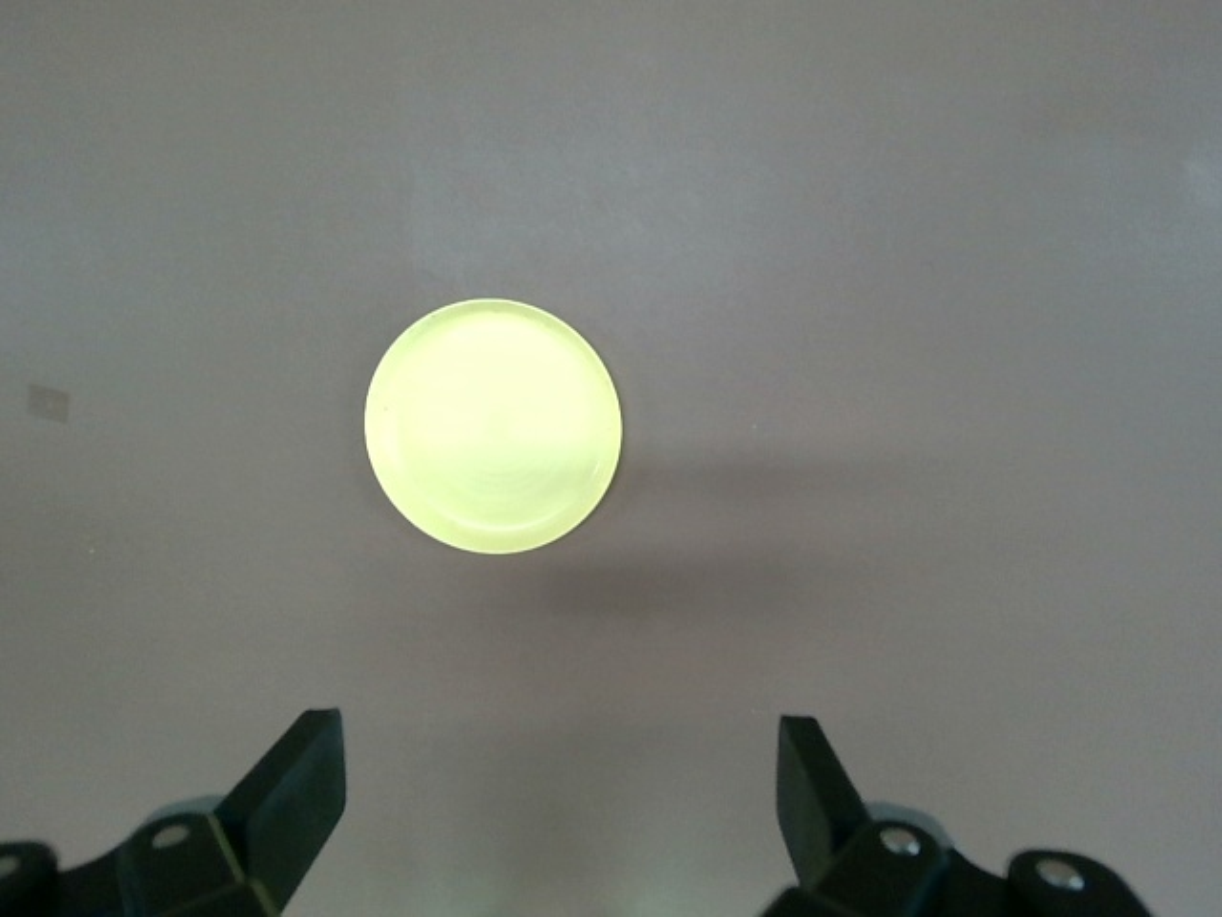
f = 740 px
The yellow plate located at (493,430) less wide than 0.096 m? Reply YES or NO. NO
